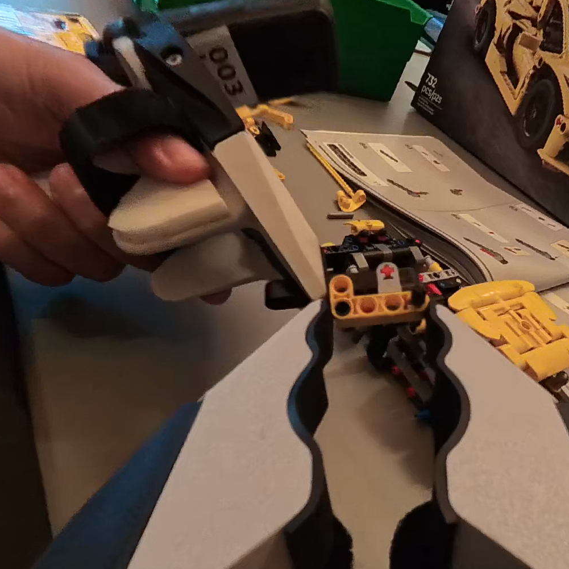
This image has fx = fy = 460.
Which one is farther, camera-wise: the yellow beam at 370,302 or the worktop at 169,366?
The worktop lies farther out.

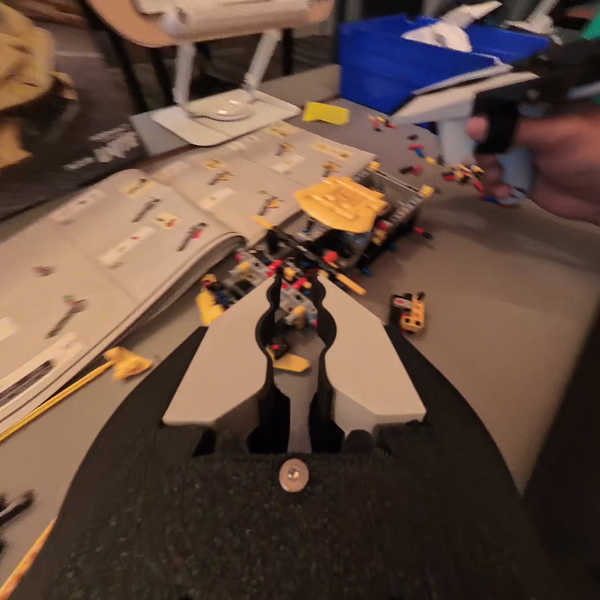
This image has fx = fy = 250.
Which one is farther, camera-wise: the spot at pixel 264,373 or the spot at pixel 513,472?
The spot at pixel 513,472 lies farther out.

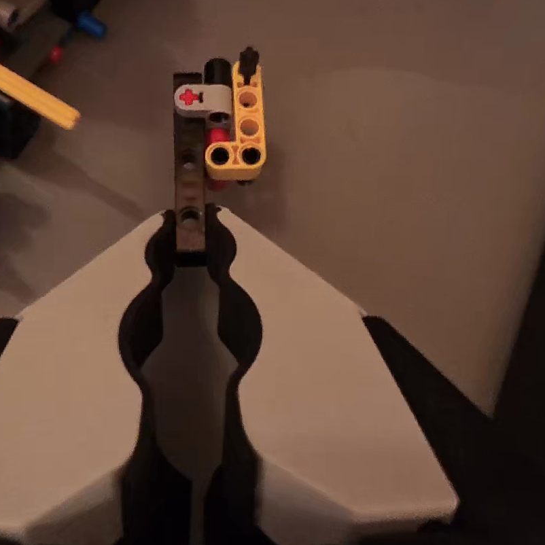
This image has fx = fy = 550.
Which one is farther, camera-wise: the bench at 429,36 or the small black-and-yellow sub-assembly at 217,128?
The bench lies farther out.

